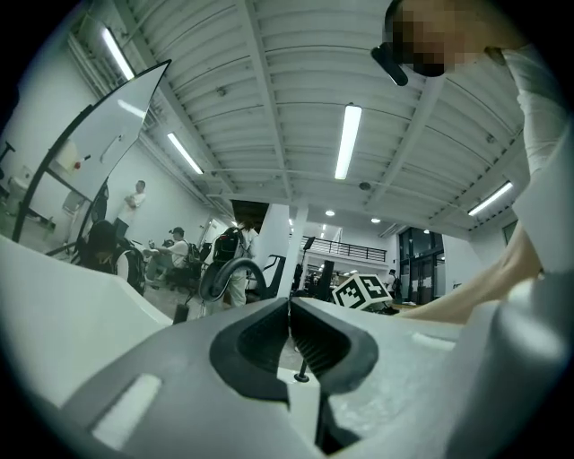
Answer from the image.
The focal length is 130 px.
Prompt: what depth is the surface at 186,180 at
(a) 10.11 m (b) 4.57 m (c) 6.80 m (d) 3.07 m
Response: d

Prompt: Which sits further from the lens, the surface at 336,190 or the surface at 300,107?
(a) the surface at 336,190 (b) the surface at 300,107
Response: a

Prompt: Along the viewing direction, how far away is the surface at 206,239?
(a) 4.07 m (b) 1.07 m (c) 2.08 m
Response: a

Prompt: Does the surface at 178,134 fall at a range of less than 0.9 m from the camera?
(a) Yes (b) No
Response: b

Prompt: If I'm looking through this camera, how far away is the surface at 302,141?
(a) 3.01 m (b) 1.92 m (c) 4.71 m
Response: b

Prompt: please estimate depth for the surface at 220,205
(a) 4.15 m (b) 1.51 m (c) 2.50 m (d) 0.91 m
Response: a

